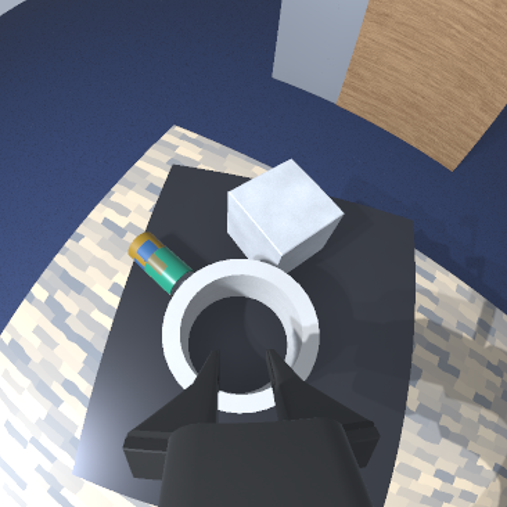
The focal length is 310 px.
Prompt: Which way is the point at (96, 362) from the gripper, left or right?
Response: left

Prompt: Work out how much the end effector should move sideways and vertically to point at the battery. In cm, please. Round it.
Response: left: 6, then up: 2

Prompt: Where's the roll of tape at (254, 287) relative to the claw, left or right?
Response: right

Prompt: Left of the end effector or right of it, where's the block?
Response: right

Prompt: From the hand camera, give the block's vertical offset from the gripper centerline. In cm, please. Round it.
Response: up: 6

